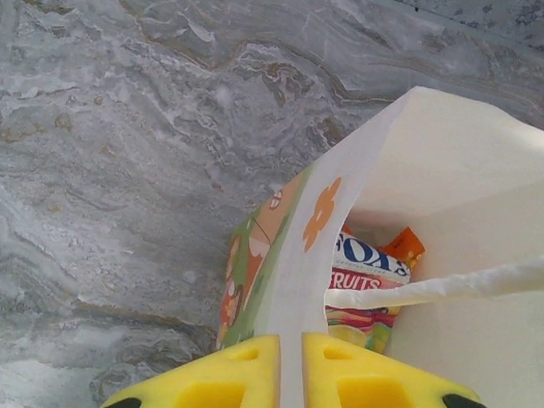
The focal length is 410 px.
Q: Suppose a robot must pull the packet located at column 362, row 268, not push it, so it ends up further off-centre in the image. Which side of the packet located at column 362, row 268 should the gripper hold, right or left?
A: right
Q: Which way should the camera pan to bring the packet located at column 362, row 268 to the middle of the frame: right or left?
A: right
